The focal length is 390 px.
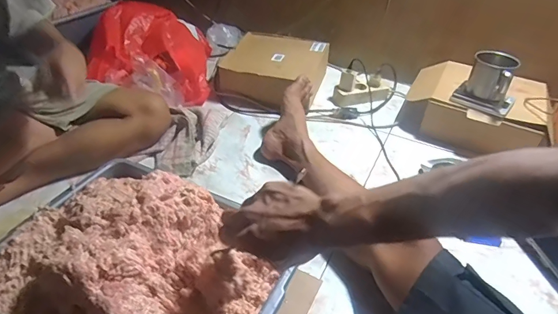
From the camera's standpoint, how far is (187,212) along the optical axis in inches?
20.81

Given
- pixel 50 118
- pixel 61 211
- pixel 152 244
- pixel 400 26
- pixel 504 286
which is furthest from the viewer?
pixel 400 26

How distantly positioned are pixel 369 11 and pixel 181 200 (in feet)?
2.823

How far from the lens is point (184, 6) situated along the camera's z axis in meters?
1.417

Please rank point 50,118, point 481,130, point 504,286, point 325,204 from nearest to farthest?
point 325,204 < point 504,286 < point 50,118 < point 481,130

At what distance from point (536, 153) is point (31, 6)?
911 mm

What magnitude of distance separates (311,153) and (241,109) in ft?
1.053

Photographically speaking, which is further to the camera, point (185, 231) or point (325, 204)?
point (185, 231)

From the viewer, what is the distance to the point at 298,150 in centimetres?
84.9

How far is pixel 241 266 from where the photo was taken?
0.501 m

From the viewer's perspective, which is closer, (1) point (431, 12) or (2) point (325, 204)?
(2) point (325, 204)

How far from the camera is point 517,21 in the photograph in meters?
1.129

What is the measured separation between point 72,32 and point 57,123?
0.773 m

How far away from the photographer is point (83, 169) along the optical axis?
831 mm

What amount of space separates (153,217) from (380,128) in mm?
685

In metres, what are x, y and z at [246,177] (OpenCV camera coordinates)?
(-0.071, 0.045, 0.859)

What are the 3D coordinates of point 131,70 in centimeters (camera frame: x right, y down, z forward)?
(-40.5, -23.7, 107.4)

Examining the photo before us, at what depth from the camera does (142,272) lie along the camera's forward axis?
0.455m

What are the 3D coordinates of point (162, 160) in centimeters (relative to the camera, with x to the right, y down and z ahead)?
(-25.0, 0.7, 84.4)

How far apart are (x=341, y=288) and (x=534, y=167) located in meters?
0.392

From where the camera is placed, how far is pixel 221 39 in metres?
1.288

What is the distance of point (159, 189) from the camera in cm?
52.1

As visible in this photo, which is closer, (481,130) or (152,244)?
(152,244)
